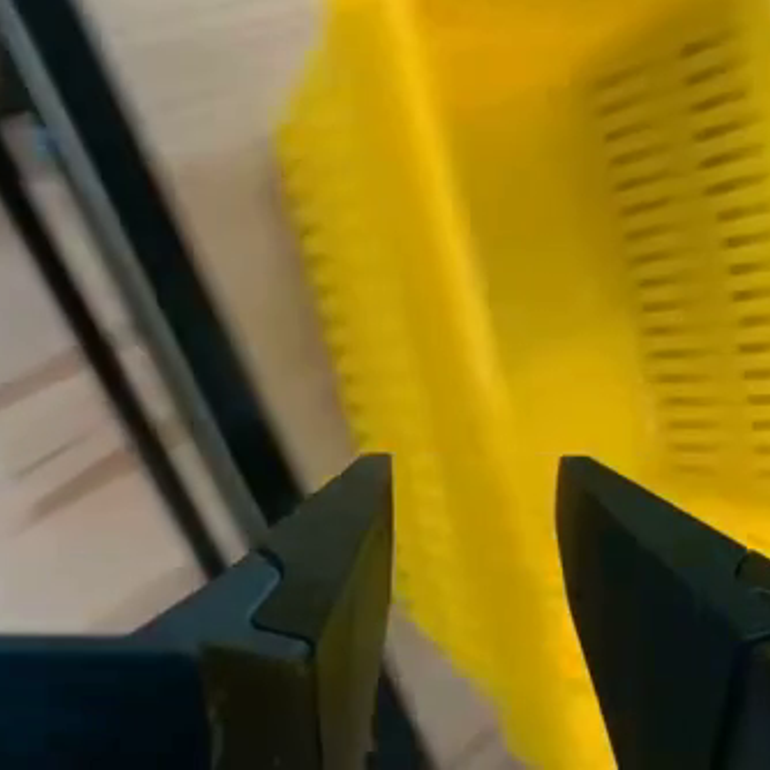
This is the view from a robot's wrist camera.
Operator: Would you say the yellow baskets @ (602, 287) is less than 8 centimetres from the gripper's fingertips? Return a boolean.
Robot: false
